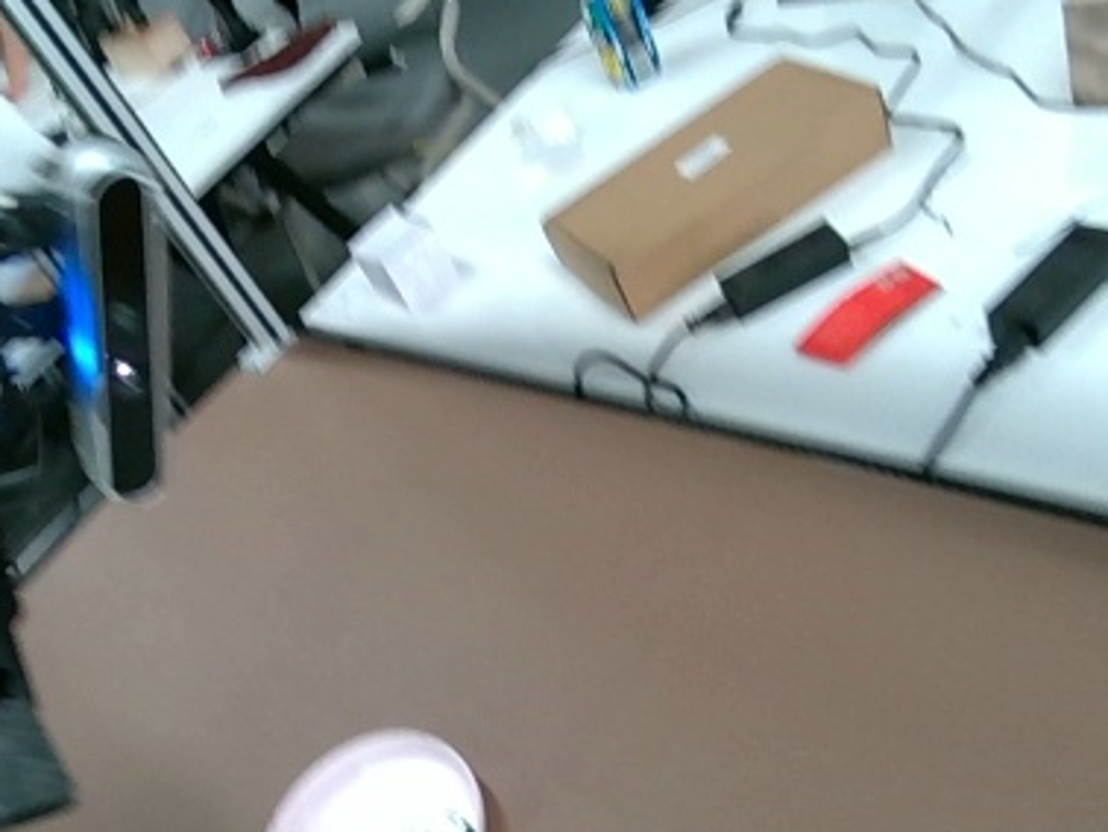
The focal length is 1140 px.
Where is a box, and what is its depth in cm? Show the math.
Position in the image: (798, 130)
Opposite edges: (580, 277), (866, 82)
Size in the image = √((866 - 580)² + (277 - 82)²) = 346 px
Actual size ≈ 31.0 cm
Distance from the camera = focal length × actual size / size in the image = 1140 × 31.0 / 346 = 102.1 cm
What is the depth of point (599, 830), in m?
0.750
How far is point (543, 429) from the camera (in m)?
1.050
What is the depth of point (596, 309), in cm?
111.8
